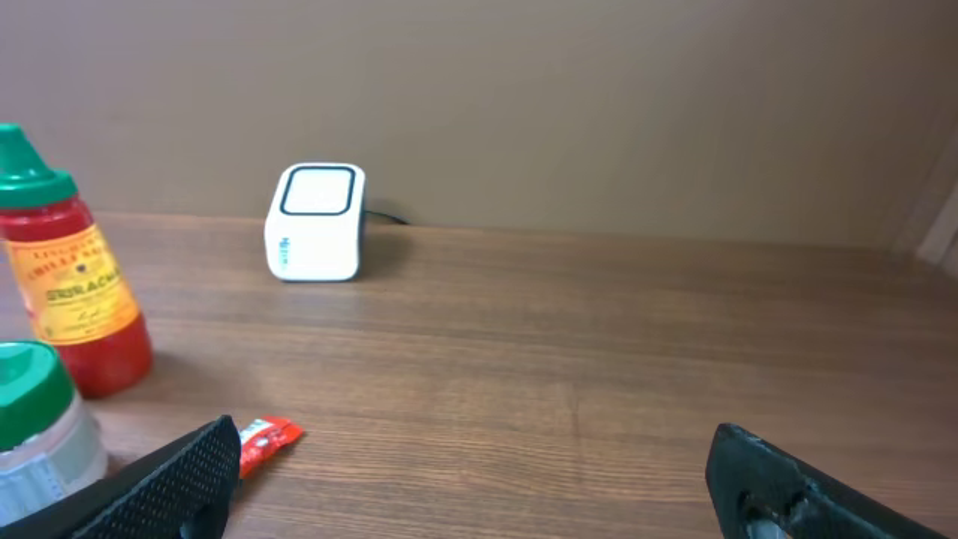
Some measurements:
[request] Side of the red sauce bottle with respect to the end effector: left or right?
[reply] Left
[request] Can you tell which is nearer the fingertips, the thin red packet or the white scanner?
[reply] The thin red packet
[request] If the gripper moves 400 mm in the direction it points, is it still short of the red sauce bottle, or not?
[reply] No
